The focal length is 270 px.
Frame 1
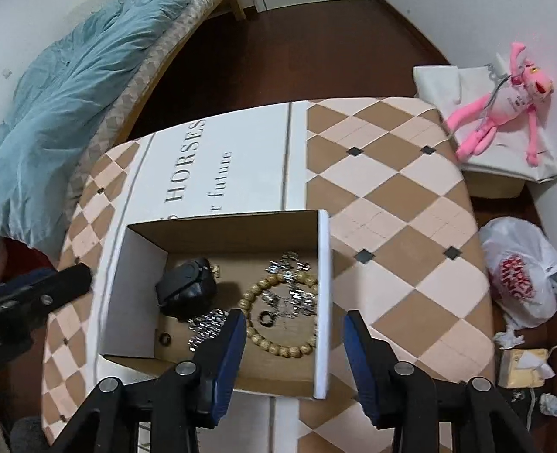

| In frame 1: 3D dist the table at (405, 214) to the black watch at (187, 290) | 203 mm |
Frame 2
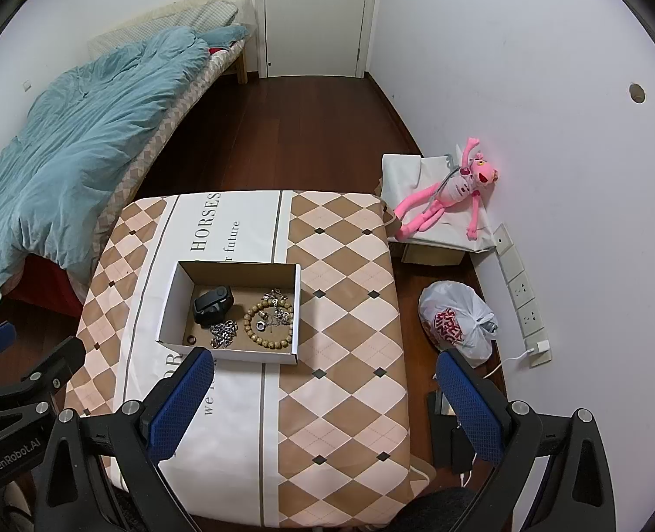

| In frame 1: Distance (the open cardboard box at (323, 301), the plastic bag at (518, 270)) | 523 mm |
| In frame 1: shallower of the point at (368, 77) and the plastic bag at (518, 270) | The plastic bag at (518, 270) |
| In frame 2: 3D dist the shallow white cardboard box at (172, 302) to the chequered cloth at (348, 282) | 263 mm |
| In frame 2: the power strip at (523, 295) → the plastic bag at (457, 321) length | 224 mm |
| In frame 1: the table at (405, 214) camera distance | 232 mm |
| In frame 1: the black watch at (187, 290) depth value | 198 mm |
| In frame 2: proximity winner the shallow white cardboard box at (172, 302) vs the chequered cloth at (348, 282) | The shallow white cardboard box |
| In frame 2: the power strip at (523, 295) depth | 620 mm |
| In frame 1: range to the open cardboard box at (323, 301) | 148 mm |
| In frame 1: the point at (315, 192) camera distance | 265 mm |
